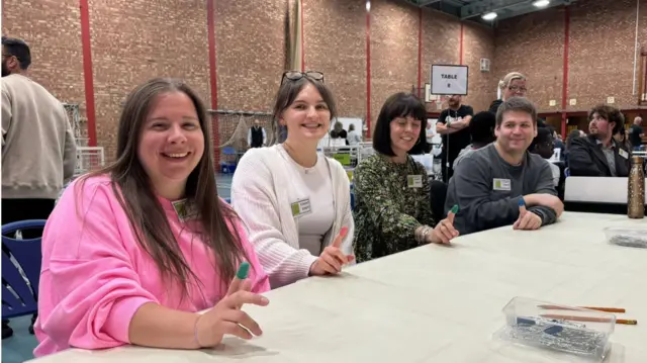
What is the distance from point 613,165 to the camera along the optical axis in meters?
3.49

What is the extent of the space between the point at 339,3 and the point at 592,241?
1089 cm

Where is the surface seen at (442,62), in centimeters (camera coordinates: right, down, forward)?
(371, -373, 1389)

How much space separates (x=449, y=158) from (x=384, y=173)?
10.7ft

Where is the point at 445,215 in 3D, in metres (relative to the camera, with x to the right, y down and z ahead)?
(0.69, 0.19, 2.52)

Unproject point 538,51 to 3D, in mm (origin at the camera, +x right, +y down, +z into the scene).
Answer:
(6798, -4127, 14070)

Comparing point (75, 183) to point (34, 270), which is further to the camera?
point (34, 270)

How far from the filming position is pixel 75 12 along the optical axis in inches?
307

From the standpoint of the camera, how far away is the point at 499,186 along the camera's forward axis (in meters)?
2.30

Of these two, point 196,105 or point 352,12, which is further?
point 352,12

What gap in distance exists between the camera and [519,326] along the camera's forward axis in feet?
2.95

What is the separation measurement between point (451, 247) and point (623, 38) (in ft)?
45.9

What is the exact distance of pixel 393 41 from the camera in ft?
41.6

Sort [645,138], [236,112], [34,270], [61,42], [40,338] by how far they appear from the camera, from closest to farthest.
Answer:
1. [40,338]
2. [34,270]
3. [61,42]
4. [236,112]
5. [645,138]

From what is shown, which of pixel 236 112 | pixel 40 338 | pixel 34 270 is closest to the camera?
pixel 40 338

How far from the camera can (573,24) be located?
43.8 ft

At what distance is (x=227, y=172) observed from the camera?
10078 millimetres

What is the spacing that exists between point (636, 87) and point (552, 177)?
1257 centimetres

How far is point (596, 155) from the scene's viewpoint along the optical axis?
3.41 meters

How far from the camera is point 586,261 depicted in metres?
1.46

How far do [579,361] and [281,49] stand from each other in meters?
10.7

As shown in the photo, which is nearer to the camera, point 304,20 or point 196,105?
point 196,105

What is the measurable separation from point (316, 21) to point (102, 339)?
11.1 metres
